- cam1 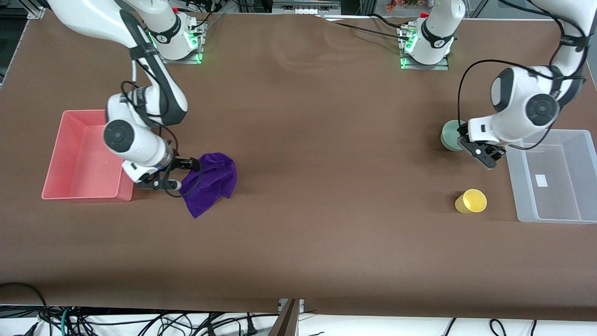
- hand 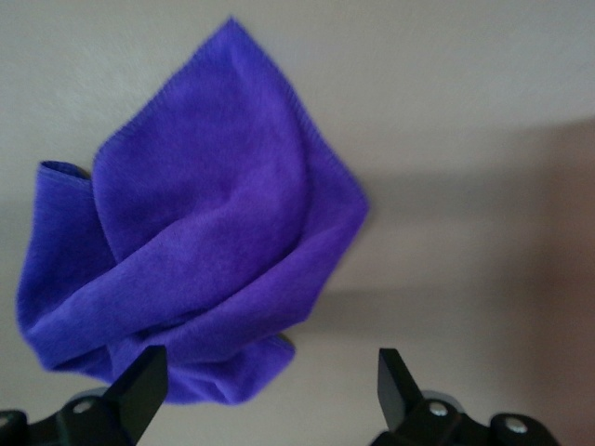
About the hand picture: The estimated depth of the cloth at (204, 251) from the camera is 7.8 in.
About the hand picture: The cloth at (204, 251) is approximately 8.2 in in width.
